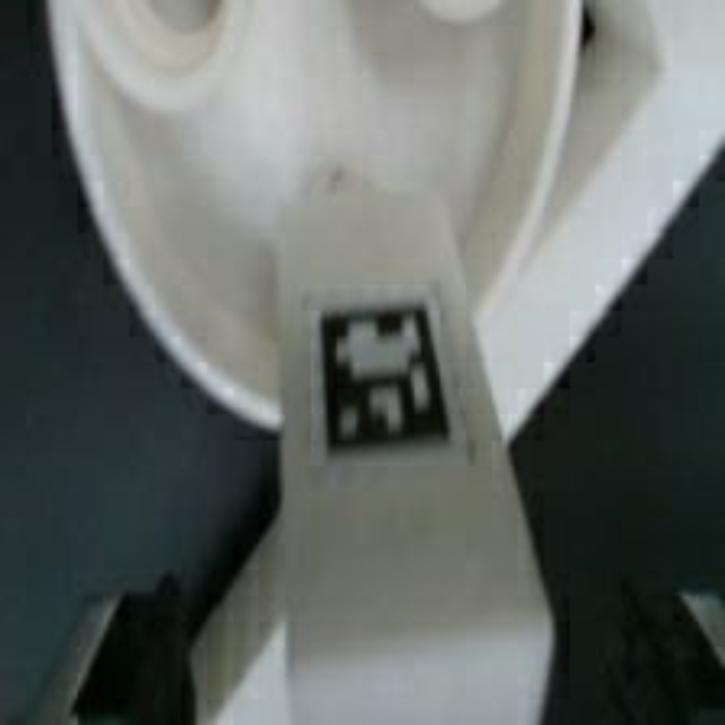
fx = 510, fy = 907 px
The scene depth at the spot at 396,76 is 13 cm.
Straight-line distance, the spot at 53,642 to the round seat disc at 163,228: 11 cm.
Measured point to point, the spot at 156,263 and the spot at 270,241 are 3 cm apart.
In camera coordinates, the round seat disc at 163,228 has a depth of 12 cm.
